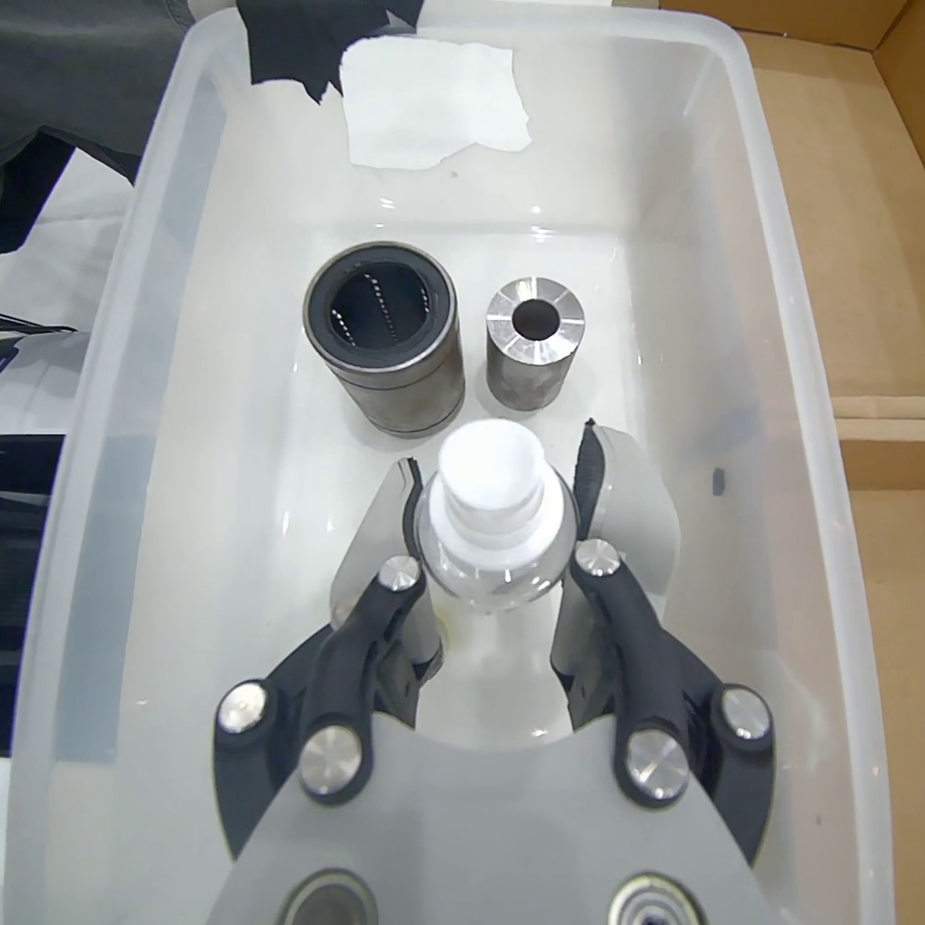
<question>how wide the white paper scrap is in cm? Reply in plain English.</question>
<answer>Looks like 4.6 centimeters.</answer>
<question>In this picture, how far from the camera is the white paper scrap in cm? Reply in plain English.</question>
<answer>Its depth is about 16.9 centimeters.</answer>
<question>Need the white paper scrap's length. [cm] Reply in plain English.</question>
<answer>7.1 centimeters end to end.</answer>
